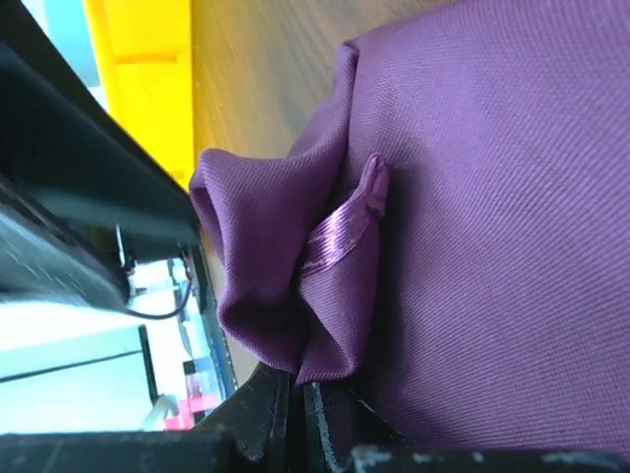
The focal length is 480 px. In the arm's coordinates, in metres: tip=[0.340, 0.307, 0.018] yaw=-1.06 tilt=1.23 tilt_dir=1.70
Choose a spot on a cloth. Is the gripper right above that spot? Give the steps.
Cloth: at (502, 313)
Spot straight below the gripper: (332, 341)
Error right in the picture ≈ 0.066 m
Error up in the picture ≈ 0.050 m
Picture right, in the arm's axes = (cos(yaw), sin(yaw)) = (cos(-1.06), sin(-1.06)) = (0.489, -0.872)
Picture up, in the arm's axes = (-sin(yaw), cos(yaw)) = (0.872, 0.489)
Move = error right × picture right + error up × picture up = 0.066 × (0.489, -0.872) + 0.050 × (0.872, 0.489) = (0.076, -0.033) m
New position = tip + move = (0.340, 0.307) + (0.076, -0.033) = (0.416, 0.274) m
Distance to move = √(0.076² + (-0.033)²) = 0.083 m
Lined up (within 0.02 m)? 0.083 ≥ 0.02, so no
